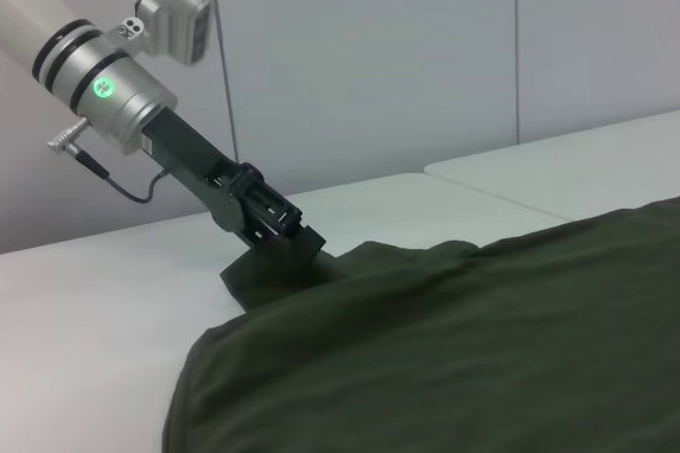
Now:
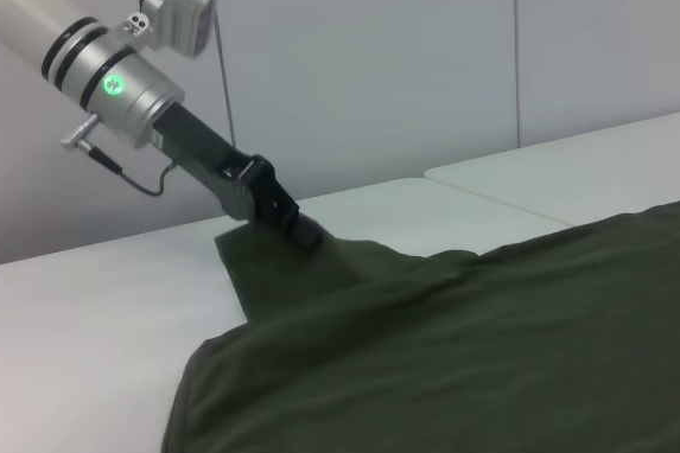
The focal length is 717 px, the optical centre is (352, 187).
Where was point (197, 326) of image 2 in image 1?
[197, 316]
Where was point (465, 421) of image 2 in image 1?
[467, 409]
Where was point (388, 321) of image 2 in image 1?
[389, 312]
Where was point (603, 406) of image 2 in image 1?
[604, 395]
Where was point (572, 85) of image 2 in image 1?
[571, 83]
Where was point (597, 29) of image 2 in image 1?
[596, 26]
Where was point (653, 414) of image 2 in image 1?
[654, 403]
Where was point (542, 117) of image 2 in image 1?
[541, 114]
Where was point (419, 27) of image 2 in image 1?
[419, 23]
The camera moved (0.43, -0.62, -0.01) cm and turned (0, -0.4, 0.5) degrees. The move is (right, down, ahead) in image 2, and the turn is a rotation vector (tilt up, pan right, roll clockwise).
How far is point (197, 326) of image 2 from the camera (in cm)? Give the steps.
Match in image 1: (197, 316)
Lens distortion: small
Without the rotation = (197, 316) rotated by (0, 0.4, -0.5) degrees = (203, 317)
Disparity in y = 317 - 326 = -9 px, too small to triangulate
Depth: about 52.5 cm
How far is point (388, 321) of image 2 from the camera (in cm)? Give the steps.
Match in image 1: (389, 312)
Lens distortion: small
Without the rotation = (389, 312) rotated by (0, 0.4, -0.5) degrees = (395, 312)
Disparity in y = 312 - 321 = -9 px, too small to triangulate
Depth: about 47.6 cm
